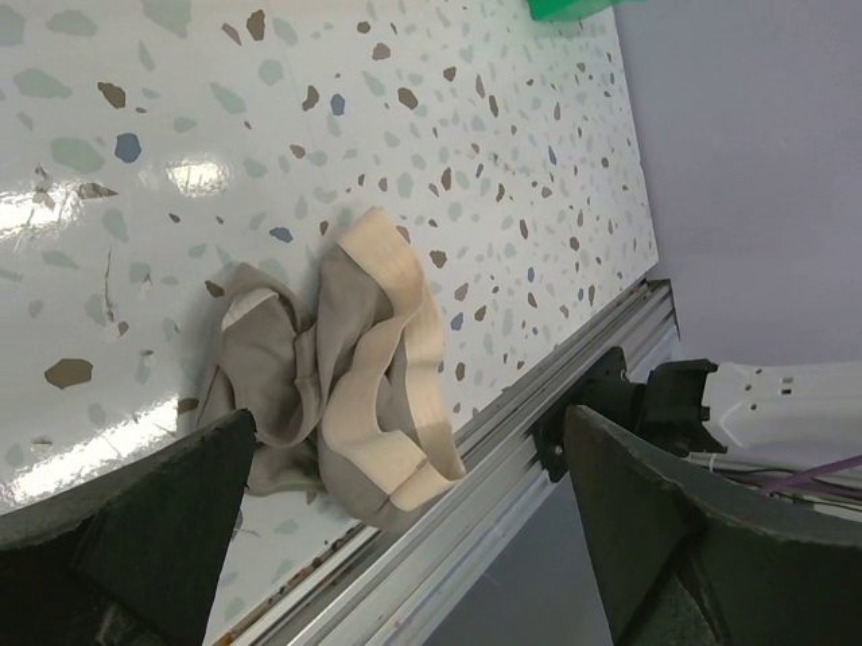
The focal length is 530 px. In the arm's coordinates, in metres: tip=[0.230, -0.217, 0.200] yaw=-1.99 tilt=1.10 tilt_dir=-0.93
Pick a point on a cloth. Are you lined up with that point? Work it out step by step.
Cloth: at (340, 390)
Going straight down, the gripper lands at: (174, 384)
Gap right in the image ≈ 0.073 m
Gap up in the image ≈ -0.005 m
Image right, in the arm's axes = (cos(yaw), sin(yaw)) = (cos(-1.99), sin(-1.99)) = (-0.407, -0.913)
Image up, in the arm's axes = (-sin(yaw), cos(yaw)) = (0.913, -0.407)
Move = gap right × image right + gap up × image up = 0.073 × (-0.407, -0.913) + (-0.005) × (0.913, -0.407) = (-0.034, -0.065) m
Goal = tip + move = (0.230, -0.217) + (-0.034, -0.065) = (0.196, -0.282) m
Distance to move = √((-0.034)² + (-0.065)²) = 0.073 m
Lined up (within 0.02 m)? 0.073 ≥ 0.02, so no
